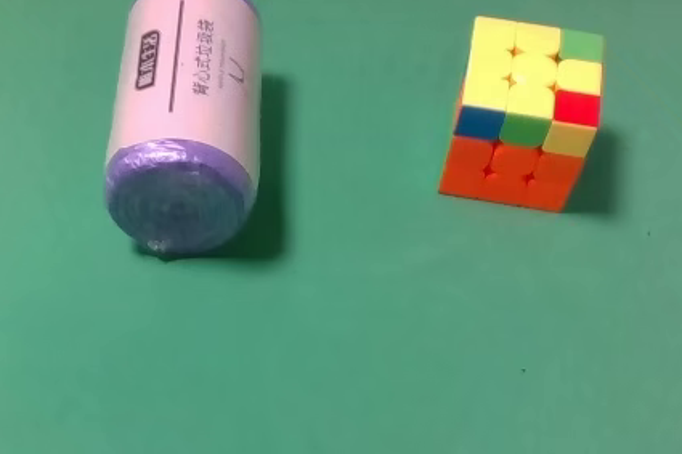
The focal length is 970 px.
How wide do my fingers need to spread to hold the cube at pixel (528, 108)?
a. 3.3 centimeters b. 8.9 centimeters c. 5.5 centimeters
-> c
Looking at this photo, what's the depth of the cube at pixel (528, 108)?
a. 39.5 centimeters b. 25.6 centimeters
-> a
